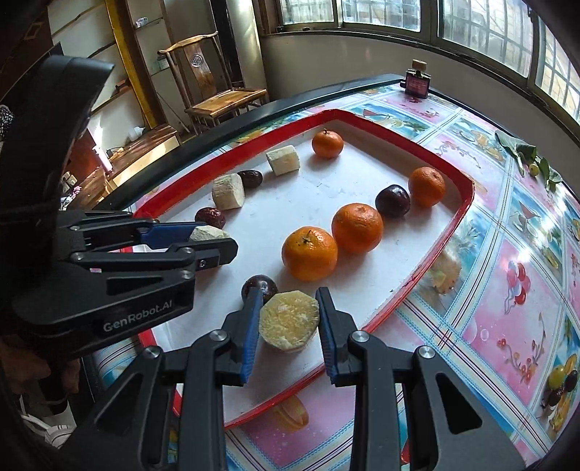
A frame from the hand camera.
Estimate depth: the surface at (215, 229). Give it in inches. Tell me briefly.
Approximately 6.2 inches.
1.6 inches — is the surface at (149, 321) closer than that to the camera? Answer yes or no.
No
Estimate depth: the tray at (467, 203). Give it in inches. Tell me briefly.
5.8 inches.
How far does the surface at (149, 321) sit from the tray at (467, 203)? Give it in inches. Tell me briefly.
Estimated: 9.2 inches.
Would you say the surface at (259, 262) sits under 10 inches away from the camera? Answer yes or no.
Yes
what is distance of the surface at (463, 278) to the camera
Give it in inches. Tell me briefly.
Estimated at 5.5 inches.
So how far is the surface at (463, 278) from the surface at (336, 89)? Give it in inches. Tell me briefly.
It's about 16.6 inches.
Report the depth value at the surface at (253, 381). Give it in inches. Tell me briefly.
Estimated at 4.7 inches.
